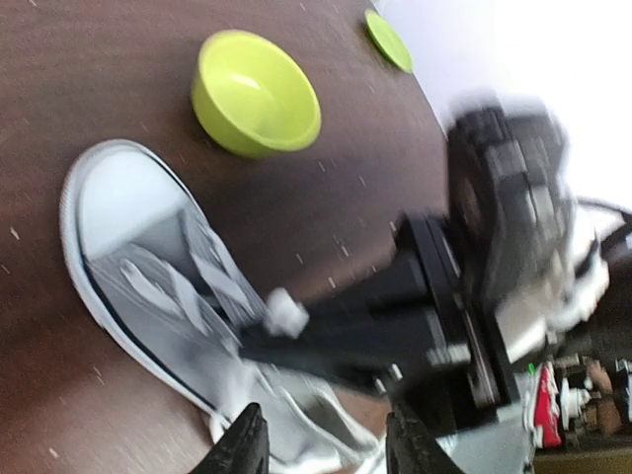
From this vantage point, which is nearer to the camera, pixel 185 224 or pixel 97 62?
pixel 185 224

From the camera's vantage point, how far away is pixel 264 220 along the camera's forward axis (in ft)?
0.883

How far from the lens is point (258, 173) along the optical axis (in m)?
0.277

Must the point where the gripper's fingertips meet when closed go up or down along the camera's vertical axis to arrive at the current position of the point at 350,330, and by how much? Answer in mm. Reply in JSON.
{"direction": "up", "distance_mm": 23}

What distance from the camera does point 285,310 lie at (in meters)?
0.117

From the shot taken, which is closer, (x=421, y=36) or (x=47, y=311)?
(x=47, y=311)

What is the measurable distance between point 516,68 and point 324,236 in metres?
0.598

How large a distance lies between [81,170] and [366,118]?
14.90 inches

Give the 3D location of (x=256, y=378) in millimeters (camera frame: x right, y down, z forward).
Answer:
(-39, 76, 179)

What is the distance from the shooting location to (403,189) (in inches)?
17.93

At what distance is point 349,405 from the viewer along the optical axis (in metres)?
0.280

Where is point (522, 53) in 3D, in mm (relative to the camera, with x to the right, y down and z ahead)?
(417, -406, 533)

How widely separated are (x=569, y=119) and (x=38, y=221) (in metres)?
0.809

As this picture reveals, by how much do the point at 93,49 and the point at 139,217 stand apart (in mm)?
167

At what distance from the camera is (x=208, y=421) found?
0.190m

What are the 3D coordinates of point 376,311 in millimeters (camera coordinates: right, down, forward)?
(20, 25, 125)

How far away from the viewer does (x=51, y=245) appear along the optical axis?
0.150 m

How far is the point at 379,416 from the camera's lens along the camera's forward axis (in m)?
0.305

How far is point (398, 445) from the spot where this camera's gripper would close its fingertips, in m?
0.023

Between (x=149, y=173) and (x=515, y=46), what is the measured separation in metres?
0.732

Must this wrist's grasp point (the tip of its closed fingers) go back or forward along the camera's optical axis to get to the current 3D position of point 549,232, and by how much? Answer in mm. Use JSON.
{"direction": "back", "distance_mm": 35}

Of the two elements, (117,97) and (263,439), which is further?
(117,97)

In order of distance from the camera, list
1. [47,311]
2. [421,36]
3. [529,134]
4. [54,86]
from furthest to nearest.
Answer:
[421,36], [54,86], [47,311], [529,134]

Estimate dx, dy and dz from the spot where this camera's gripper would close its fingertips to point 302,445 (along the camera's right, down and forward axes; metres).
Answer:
(-0.015, 0.076, 0.097)

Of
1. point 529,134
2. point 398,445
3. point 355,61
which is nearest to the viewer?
point 529,134

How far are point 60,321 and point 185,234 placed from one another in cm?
9.2

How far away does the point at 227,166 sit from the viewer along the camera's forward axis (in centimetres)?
25.7
